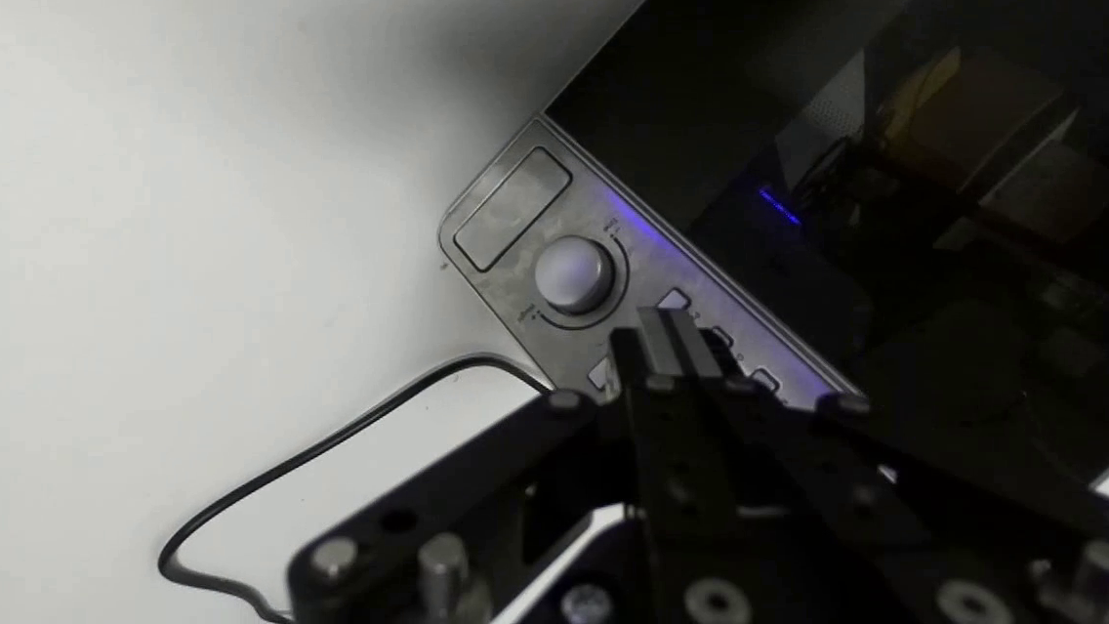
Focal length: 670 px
Operator: Measure the wide rectangular button at (x=513, y=210) for me, longest side.
Robot: Roughly 5.9 centimeters.
Operator: the depth at the round knob at (x=573, y=275)?
Robot: I'd estimate 26.6 centimeters.
Operator: The wide rectangular button at (x=513, y=210) — depth?
Robot: The depth is 29.9 centimeters.
Operator: What's the range from the camera to the control panel at (x=661, y=260)?
Robot: About 26.3 centimeters.
